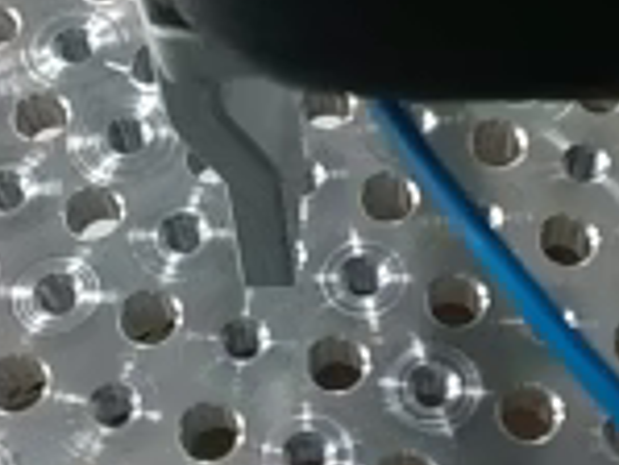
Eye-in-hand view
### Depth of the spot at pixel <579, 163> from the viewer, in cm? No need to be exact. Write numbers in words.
twenty centimetres

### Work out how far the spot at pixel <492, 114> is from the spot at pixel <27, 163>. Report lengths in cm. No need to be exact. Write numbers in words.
seven centimetres

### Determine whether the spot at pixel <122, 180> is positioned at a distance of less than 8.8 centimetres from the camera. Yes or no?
no

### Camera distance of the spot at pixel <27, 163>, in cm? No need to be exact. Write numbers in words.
twenty centimetres

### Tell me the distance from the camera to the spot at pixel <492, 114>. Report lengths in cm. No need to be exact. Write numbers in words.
twenty centimetres

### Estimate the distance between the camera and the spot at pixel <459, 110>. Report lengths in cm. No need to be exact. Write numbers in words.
twenty centimetres

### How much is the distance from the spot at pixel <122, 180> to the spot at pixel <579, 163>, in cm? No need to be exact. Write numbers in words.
seven centimetres

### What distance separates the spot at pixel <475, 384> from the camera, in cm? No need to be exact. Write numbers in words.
eighteen centimetres

